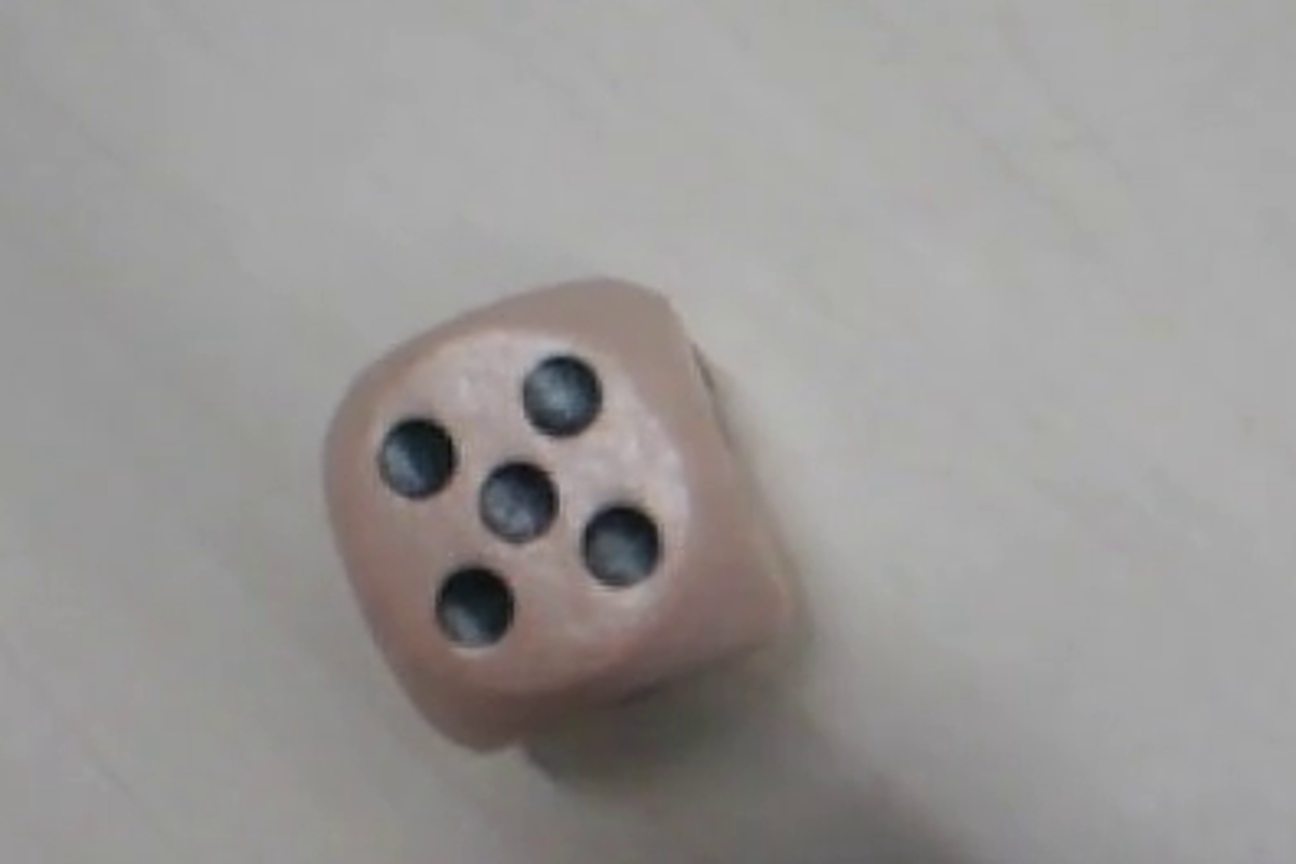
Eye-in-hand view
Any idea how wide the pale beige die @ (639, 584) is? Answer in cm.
3cm
